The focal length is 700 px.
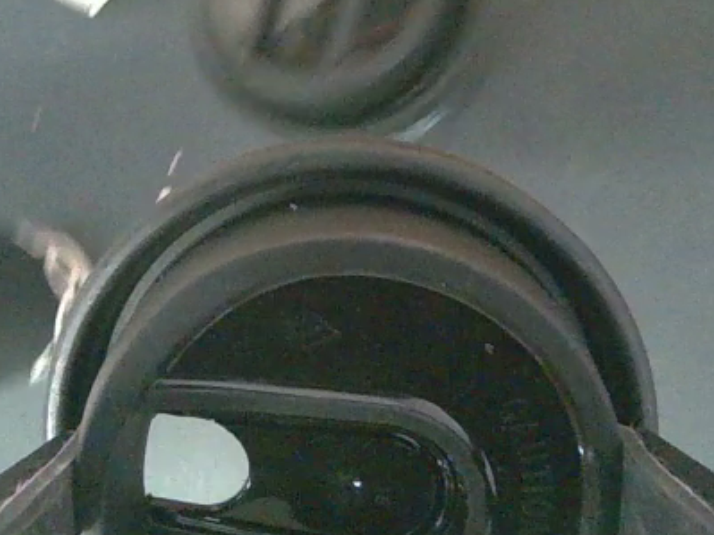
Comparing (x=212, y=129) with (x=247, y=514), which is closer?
(x=247, y=514)

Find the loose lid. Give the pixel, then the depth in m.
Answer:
[342, 326], 0.087 m

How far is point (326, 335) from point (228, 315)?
0.040ft

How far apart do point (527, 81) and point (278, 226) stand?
0.694 feet

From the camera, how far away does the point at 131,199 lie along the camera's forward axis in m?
0.316

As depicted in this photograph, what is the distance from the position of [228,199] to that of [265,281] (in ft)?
0.055

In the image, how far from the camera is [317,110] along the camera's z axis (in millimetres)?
187

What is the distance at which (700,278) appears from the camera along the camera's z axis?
0.848 feet

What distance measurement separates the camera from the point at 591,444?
87mm

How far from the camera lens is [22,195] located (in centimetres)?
33.1

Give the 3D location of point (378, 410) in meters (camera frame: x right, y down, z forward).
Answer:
(0.003, 0.017, 0.087)

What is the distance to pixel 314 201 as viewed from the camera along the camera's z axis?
0.093 meters

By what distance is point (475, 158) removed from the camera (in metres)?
0.277

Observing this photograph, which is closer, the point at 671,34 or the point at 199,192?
the point at 199,192

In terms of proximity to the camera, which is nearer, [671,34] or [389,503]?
[389,503]

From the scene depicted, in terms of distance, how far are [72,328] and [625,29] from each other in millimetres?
240

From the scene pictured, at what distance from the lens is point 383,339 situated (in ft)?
0.286

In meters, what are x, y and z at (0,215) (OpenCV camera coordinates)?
(-0.174, -0.025, 0.334)
